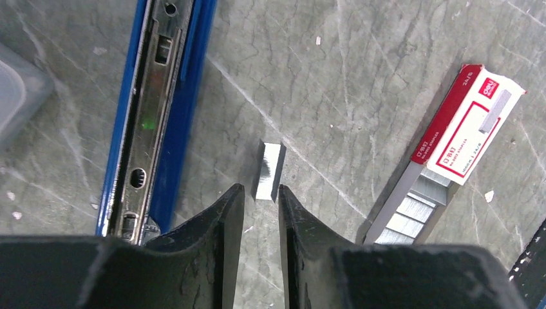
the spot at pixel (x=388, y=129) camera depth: 0.18 m
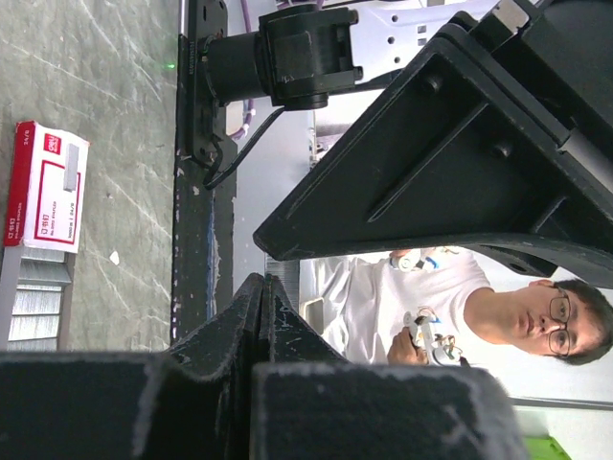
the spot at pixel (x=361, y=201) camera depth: 0.13 m
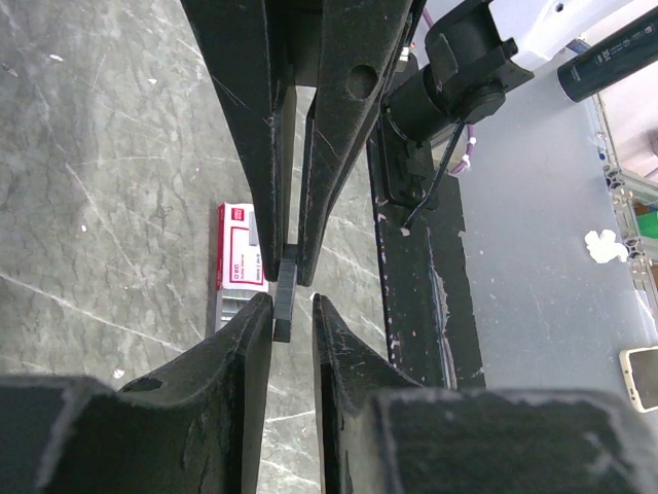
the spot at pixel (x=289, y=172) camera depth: 0.15 m
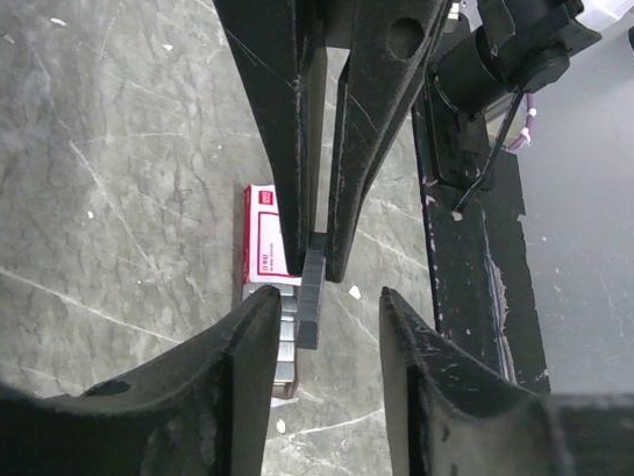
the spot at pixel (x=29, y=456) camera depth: 0.04 m
